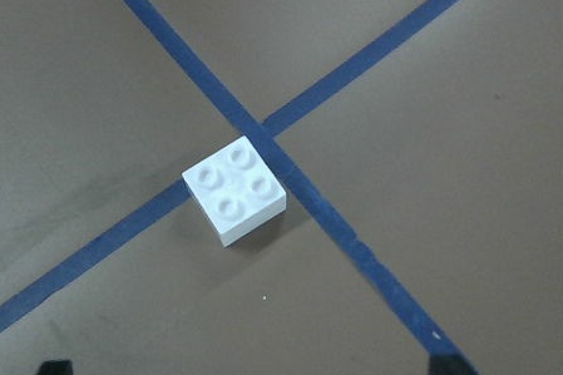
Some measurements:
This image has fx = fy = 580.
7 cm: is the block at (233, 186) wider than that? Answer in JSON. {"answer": false}
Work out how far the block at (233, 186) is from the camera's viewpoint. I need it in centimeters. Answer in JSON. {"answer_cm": 23.8}
